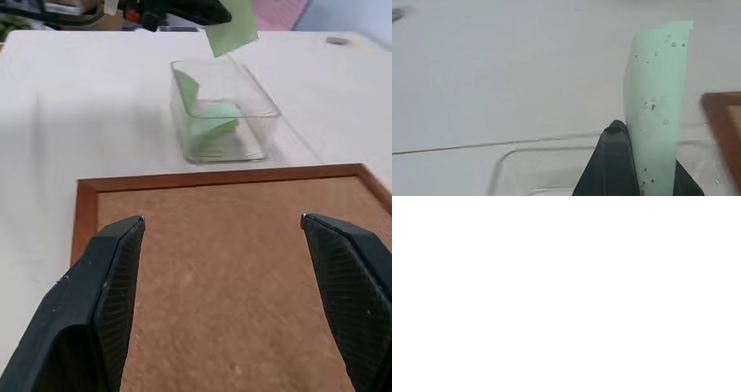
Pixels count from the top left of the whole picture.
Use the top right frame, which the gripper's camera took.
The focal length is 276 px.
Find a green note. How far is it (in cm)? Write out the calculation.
Location: (658, 107)
Opposite edges: (642, 191), (661, 26)
Span in the image = √((661 − 642)² + (191 − 26)²) = 166 px
Real span ≈ 4.2 cm
Distance from the camera = focal length × real span / span in the image = 276 × 4.2 / 166 = 7.0 cm
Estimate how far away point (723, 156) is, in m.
0.236
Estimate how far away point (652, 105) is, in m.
0.069
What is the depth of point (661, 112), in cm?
6.8
